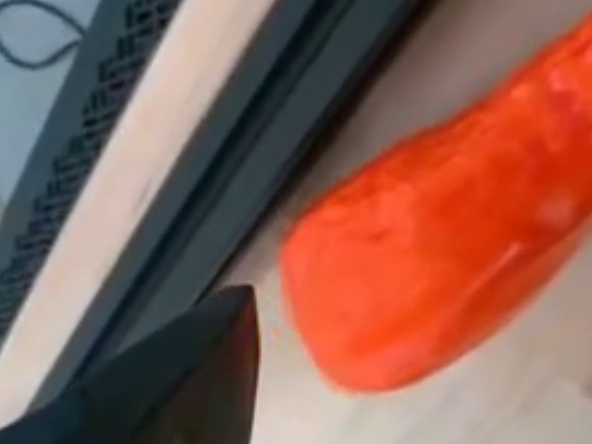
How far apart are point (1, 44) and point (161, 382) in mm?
1584

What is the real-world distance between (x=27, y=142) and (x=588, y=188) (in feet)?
5.21

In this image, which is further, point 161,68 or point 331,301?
point 161,68

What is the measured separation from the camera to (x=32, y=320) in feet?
0.83

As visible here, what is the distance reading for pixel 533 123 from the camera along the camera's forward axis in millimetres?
114

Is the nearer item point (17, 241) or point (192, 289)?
point (192, 289)

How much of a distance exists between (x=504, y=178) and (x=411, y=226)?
0.057ft

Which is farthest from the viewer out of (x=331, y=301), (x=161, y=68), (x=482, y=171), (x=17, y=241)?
(x=17, y=241)

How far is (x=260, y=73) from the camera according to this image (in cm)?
14.9

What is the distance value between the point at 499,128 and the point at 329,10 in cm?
4.2

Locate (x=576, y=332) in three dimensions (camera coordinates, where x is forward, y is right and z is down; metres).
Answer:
(0.154, 0.057, 0.022)

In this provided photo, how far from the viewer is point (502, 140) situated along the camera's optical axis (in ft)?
0.38

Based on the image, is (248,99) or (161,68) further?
(161,68)

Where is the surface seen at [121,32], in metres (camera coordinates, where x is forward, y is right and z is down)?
(0.566, -0.124, -0.137)

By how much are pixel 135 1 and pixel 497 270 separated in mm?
477

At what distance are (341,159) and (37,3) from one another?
140.0 cm

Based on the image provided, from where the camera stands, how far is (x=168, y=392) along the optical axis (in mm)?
76

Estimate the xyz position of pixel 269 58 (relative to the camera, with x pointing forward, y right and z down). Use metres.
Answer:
(0.147, -0.005, -0.031)

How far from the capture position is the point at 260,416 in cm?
21.4

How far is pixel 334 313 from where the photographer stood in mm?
139

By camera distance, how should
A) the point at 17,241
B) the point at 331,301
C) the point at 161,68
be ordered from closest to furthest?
the point at 331,301 < the point at 161,68 < the point at 17,241

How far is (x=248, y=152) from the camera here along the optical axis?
0.532 feet

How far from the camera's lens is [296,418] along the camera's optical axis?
0.21m
